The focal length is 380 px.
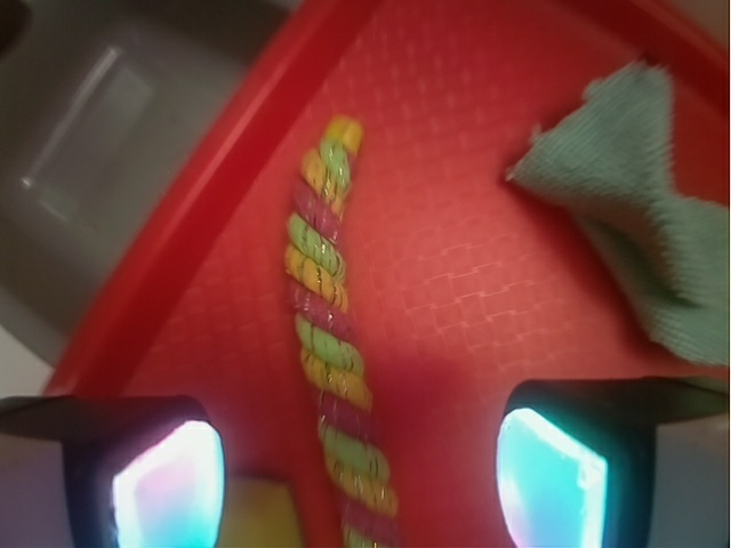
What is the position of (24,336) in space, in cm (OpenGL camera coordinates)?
(-12.5, -2.2, -13.6)

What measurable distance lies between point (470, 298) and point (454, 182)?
40 mm

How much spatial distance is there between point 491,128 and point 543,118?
19mm

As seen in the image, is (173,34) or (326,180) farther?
(173,34)

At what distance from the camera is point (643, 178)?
89 mm

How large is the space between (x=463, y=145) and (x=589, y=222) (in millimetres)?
48

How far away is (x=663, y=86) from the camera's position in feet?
0.324

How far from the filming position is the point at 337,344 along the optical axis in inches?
4.33

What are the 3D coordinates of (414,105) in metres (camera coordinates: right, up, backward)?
(0.023, 0.061, -0.131)

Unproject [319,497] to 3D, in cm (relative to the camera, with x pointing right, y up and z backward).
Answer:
(-0.9, -7.0, -11.8)

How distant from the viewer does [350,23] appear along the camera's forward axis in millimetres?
131

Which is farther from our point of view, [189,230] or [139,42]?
[139,42]

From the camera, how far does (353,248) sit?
126mm

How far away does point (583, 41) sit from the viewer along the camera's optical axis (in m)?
0.130

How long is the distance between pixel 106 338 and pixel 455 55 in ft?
0.499

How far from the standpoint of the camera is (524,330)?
0.120 metres

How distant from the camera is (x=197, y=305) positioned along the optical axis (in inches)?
5.00

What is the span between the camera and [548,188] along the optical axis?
0.371 ft

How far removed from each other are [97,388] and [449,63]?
164 mm

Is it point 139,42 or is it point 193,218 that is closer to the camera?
point 193,218

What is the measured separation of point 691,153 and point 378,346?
0.134 metres
